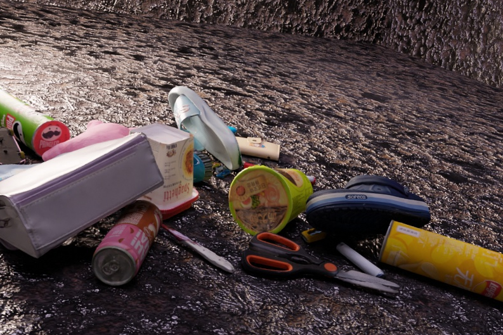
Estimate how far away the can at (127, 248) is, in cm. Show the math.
Endpoints: (147, 201), (105, 284)
Physical span ≈ 12.3 cm
Span in the image = √((147 − 105)² + (284 − 201)²) = 93 px
Focal length ≈ 580 px
Distance = focal length × physical span / span in the image = 580 × 12.3 / 93 = 76.7 cm
